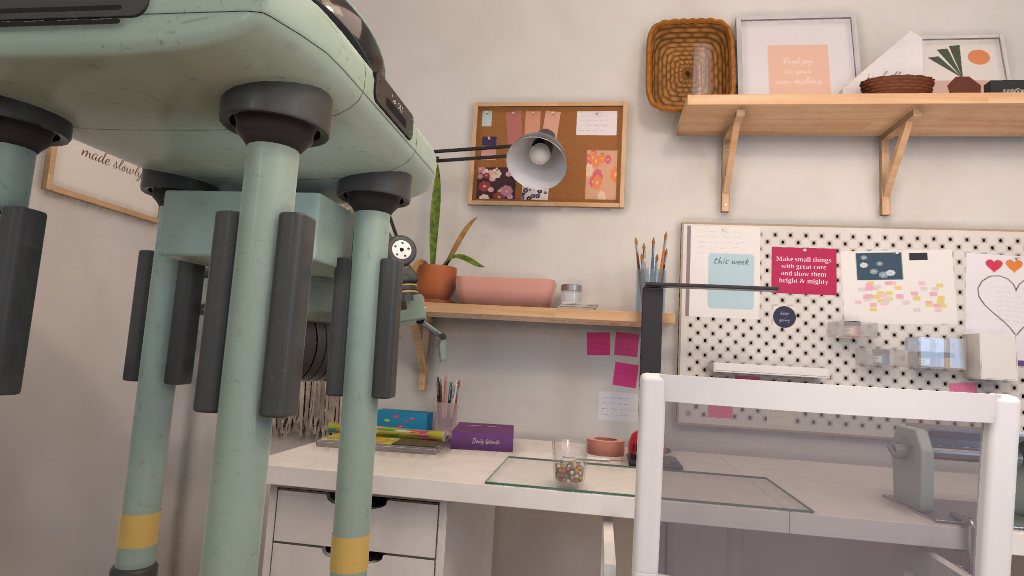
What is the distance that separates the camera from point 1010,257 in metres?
1.587

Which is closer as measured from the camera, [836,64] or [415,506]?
[415,506]

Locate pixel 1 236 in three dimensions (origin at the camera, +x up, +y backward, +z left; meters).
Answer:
(0.046, -0.536, 0.457)

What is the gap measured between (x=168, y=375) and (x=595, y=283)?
121.4cm

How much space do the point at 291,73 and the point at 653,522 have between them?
2.251 ft

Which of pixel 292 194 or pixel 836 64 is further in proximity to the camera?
pixel 836 64

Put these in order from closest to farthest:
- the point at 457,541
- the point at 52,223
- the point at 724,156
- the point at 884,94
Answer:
the point at 457,541, the point at 52,223, the point at 884,94, the point at 724,156

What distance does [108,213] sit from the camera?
154.6 centimetres

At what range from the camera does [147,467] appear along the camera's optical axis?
746mm

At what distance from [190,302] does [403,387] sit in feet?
3.519

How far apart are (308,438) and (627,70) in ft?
4.854

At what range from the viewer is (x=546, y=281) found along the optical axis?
158.1cm

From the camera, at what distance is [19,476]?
1.335m

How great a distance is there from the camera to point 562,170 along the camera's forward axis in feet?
5.275

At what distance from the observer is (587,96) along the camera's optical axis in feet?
5.988

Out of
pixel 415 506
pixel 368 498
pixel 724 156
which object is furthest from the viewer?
pixel 724 156

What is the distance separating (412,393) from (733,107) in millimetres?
1198

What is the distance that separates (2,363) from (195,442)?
4.954 ft

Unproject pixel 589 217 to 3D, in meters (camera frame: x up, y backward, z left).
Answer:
(0.209, -1.781, -0.230)

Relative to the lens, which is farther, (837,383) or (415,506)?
(837,383)

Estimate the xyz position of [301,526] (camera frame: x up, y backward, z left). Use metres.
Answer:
(-0.462, -1.162, 0.408)

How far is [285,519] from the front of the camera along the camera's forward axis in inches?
45.99

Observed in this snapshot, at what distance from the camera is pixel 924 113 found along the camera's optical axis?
1.527m
